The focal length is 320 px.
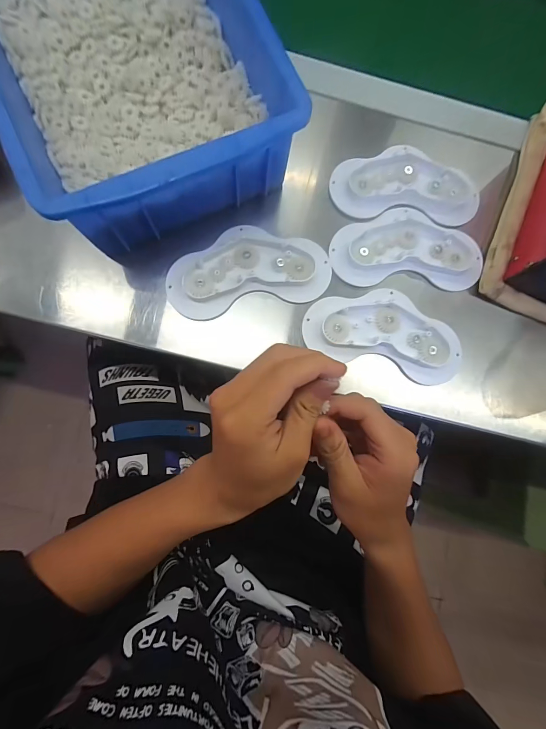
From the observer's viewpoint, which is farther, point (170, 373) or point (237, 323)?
point (237, 323)

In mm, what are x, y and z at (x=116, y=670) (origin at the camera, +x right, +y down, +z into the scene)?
(-91, 179, 188)

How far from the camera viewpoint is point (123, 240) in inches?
10.87

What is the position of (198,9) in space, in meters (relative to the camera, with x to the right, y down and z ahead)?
(-0.068, -0.325, 0.293)

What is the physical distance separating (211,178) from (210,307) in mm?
104

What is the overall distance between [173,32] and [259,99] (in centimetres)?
11.5

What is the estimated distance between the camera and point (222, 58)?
0.291m

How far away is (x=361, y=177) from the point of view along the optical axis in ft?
1.029

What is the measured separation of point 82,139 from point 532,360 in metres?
0.563

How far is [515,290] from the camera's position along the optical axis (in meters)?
0.308

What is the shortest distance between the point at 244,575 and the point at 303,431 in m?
0.175

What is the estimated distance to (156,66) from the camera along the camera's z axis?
0.299 meters

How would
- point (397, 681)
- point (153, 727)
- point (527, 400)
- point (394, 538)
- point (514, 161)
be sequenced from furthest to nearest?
1. point (527, 400)
2. point (514, 161)
3. point (397, 681)
4. point (394, 538)
5. point (153, 727)

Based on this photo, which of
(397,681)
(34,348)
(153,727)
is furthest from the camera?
(34,348)

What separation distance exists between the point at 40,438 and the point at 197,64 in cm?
125.0

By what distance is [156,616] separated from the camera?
224 millimetres

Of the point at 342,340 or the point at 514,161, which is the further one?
the point at 514,161

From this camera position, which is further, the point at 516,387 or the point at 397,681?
the point at 516,387

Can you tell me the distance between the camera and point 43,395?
3.643 ft

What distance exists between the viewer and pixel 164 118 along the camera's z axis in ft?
0.969

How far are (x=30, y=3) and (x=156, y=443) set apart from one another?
17.08 inches

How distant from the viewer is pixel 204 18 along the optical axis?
29.4 cm

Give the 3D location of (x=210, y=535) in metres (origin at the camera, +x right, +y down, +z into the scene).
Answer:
(-0.062, 0.169, 0.318)
